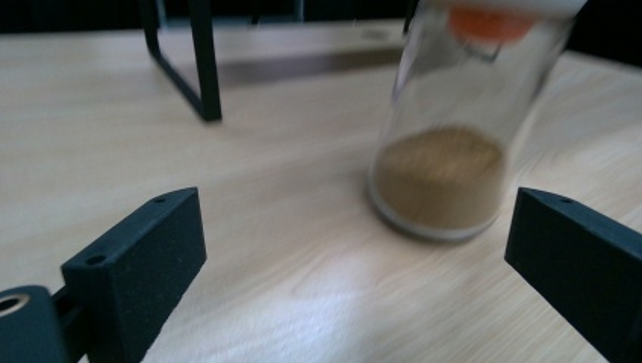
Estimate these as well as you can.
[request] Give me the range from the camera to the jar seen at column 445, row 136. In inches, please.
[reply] Relative to the camera, the jar seen at column 445, row 136 sits at a depth of 6.7 inches.
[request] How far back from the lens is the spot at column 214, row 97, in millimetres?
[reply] Seen from the camera, the spot at column 214, row 97 lies at a depth of 283 millimetres.
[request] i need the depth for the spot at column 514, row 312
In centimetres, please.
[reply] The spot at column 514, row 312 sits 16.1 centimetres from the camera.
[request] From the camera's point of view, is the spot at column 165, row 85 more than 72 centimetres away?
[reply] nope
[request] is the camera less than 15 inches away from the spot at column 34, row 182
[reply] yep
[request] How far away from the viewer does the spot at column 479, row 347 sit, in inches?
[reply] The range from the camera to the spot at column 479, row 347 is 5.7 inches.
